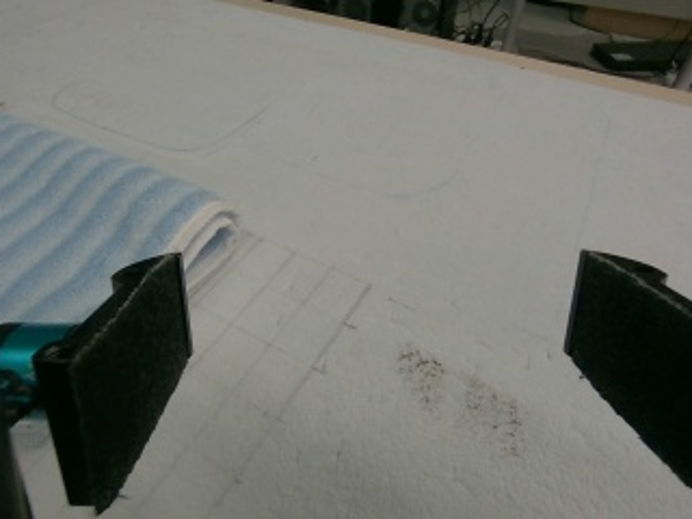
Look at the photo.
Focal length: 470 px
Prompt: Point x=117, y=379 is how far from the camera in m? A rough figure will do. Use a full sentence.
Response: The distance between the lens and point x=117, y=379 is 0.07 metres.

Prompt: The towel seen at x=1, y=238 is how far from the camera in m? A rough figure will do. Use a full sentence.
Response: The distance between the lens and the towel seen at x=1, y=238 is 0.22 metres.

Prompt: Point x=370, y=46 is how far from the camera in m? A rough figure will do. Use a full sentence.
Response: The distance between the lens and point x=370, y=46 is 0.39 metres.

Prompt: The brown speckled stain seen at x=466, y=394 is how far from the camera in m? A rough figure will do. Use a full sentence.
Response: The distance between the lens and the brown speckled stain seen at x=466, y=394 is 0.17 metres.

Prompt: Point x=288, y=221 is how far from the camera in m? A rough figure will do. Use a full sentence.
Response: The distance between the lens and point x=288, y=221 is 0.24 metres.

